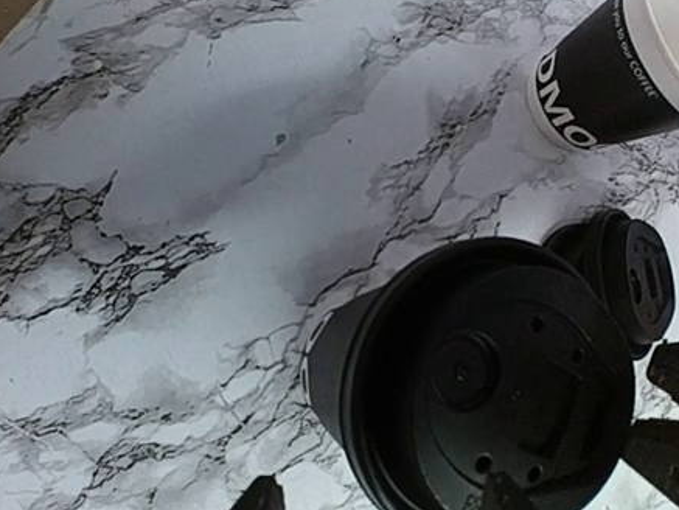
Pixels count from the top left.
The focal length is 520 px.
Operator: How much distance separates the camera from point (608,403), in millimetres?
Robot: 130 millimetres.
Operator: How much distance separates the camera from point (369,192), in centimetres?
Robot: 24.8 centimetres.
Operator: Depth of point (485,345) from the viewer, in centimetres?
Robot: 12.3 centimetres.
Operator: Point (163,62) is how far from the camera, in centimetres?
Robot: 22.4 centimetres.
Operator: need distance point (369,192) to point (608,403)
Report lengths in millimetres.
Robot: 152 millimetres.
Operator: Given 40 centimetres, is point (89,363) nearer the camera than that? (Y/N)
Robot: Y.
